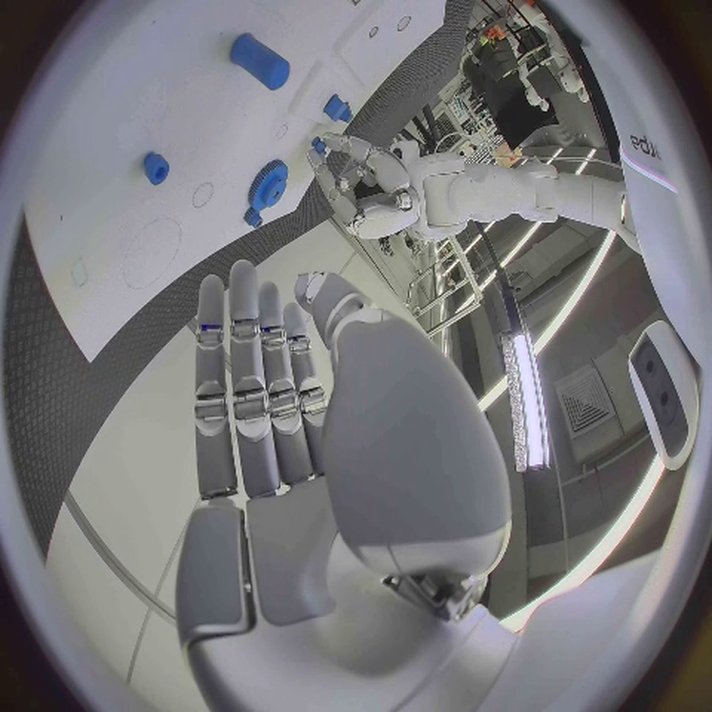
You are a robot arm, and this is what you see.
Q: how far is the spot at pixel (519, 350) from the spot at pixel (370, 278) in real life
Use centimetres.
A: 83.5
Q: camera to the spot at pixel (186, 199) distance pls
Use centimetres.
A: 11.8
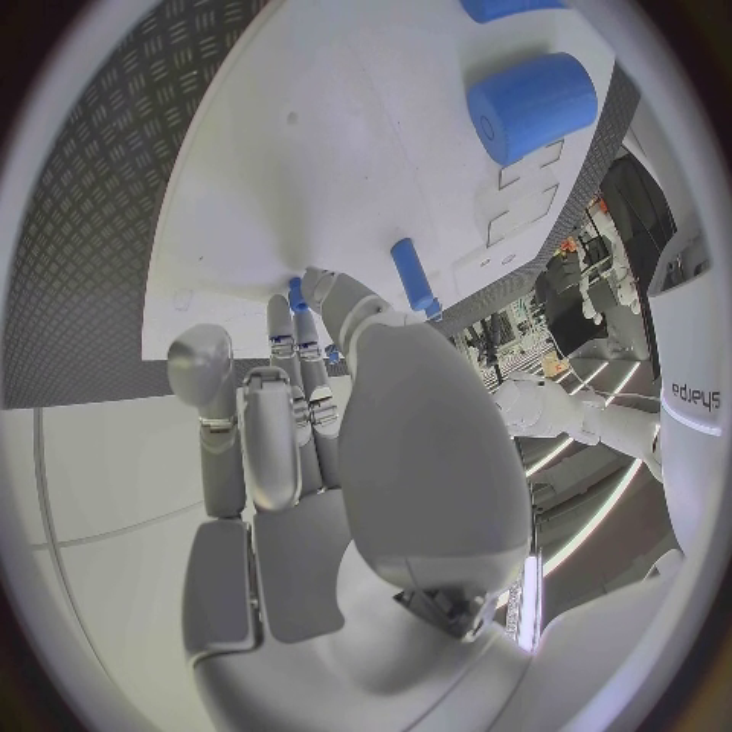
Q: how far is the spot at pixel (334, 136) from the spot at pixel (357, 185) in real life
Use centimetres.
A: 2.6
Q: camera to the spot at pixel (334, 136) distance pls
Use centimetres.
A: 6.3
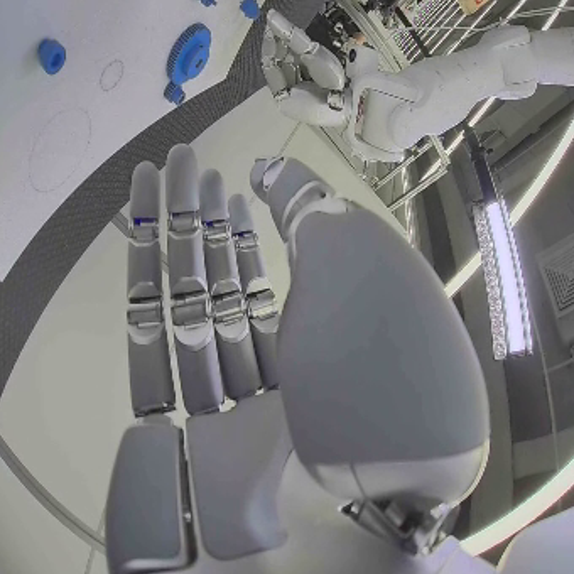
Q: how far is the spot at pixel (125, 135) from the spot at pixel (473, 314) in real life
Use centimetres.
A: 220.7
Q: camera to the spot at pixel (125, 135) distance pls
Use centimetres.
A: 19.2
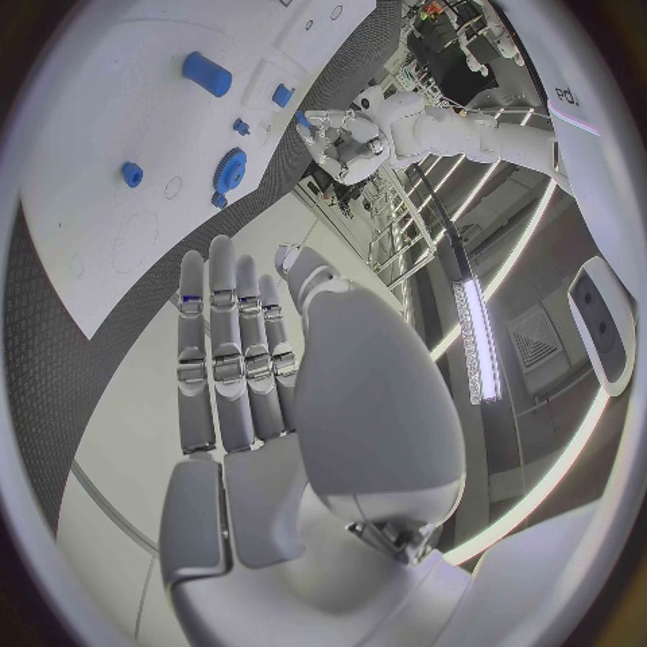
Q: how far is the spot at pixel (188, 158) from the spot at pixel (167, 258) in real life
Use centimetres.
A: 13.6
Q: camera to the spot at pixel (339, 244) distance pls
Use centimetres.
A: 110.8
